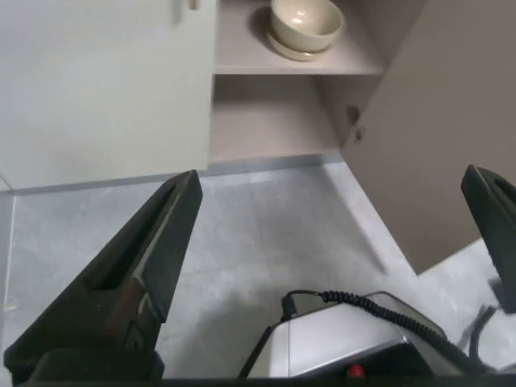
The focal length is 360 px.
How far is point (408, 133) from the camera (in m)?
0.788
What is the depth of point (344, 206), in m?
1.067
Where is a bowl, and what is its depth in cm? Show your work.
Pixel: (306, 16)
Edges: (272, 23), (344, 23)
Size in the image = 344 - 272 = 72 px
Physical size ~ 14.2 cm
Distance from the camera = focal length * physical size / size in the image = 360 * 14.2 / 72 = 71.0 cm
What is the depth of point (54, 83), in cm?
54.5
